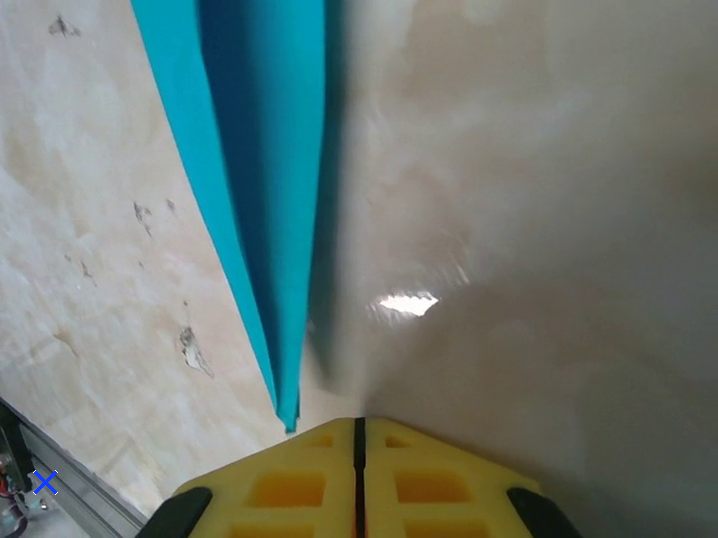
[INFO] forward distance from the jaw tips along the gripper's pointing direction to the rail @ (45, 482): 16.1 centimetres
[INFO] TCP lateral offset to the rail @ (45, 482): left 23.7 centimetres
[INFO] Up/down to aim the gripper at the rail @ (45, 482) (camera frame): down
